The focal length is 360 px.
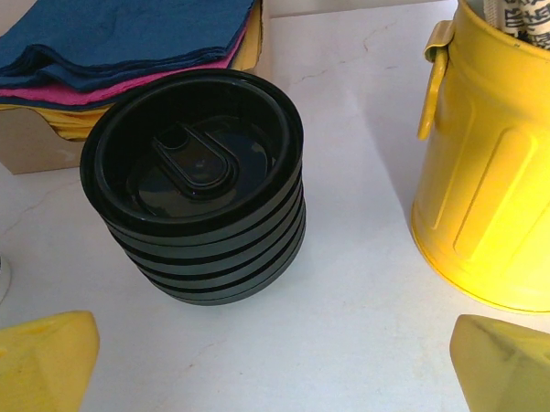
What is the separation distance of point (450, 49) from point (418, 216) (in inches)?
3.31

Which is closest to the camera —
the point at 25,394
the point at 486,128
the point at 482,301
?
the point at 25,394

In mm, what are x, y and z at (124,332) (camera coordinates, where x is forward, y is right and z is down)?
(178, -75, 63)

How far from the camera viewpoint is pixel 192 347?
168mm

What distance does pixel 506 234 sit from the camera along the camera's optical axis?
13.0 centimetres

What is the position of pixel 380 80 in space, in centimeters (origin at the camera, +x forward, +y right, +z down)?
(28.1, 8.2, -9.8)

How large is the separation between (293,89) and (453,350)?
0.777 ft

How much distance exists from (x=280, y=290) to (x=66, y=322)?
0.112m

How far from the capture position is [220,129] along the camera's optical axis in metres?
0.180

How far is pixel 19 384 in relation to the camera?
0.067 m

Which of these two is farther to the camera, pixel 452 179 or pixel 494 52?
pixel 452 179

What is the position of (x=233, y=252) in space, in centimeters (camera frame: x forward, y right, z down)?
(13.8, -1.6, 1.8)

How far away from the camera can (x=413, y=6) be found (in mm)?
356

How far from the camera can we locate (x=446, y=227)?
154 mm

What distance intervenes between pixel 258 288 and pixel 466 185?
9.6cm

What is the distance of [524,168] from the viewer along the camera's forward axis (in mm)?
108

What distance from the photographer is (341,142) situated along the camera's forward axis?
243 millimetres

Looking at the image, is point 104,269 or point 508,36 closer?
point 508,36

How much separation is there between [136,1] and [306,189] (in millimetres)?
210

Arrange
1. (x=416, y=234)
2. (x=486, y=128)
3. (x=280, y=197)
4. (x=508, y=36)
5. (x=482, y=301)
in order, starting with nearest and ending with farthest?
(x=508, y=36) < (x=486, y=128) < (x=280, y=197) < (x=482, y=301) < (x=416, y=234)

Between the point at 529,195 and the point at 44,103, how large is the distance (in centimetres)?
25.1

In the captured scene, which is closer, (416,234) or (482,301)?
(482,301)

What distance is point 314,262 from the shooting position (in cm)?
18.8
